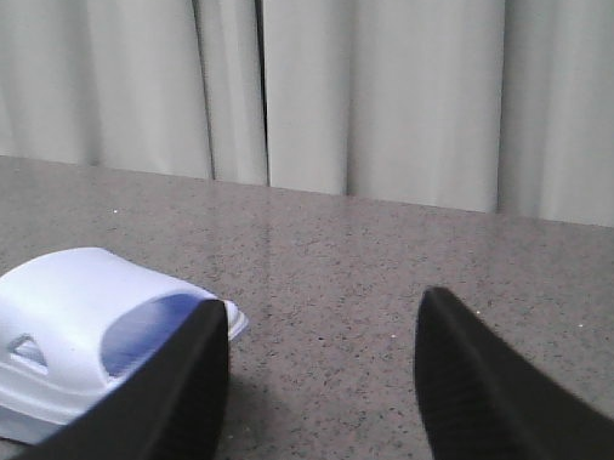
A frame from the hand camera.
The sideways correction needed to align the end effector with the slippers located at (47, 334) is 12.5 centimeters to the left.
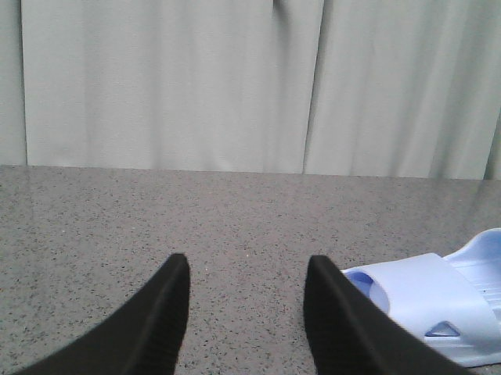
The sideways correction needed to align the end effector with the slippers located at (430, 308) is 13.9 centimeters to the right.
